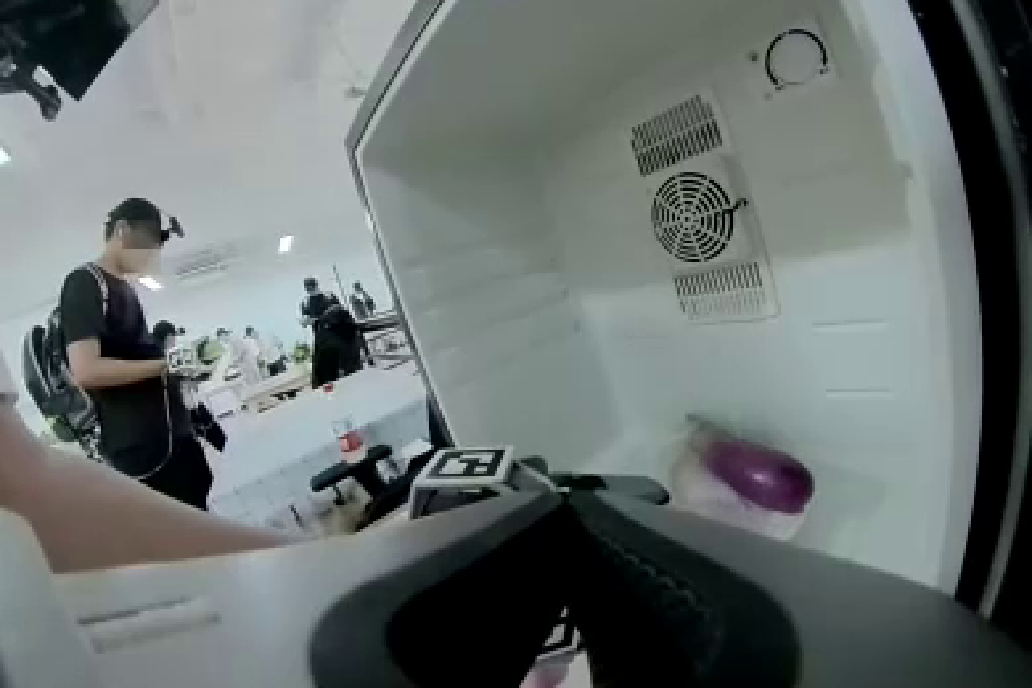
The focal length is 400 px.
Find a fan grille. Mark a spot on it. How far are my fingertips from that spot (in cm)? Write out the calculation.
Where the fingertips would meet: at (549, 495), depth ~ 10.7 cm
Fan grille: at (691, 205), depth ~ 35.0 cm
Ahead = object depth - fingertip depth = 35.0 - 10.7 = 24.3 cm
Right of the fingertips ~ 11.4 cm
Down from the fingertips ~ -14.6 cm
Straight-line distance = sqrt(ahead**2 + right**2 + down**2) = sqrt(24.3**2 + 11.4**2 + (-14.6)**2) = 30.6 cm
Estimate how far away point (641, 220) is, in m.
0.40
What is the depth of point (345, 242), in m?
4.24
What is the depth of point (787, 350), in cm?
33.1
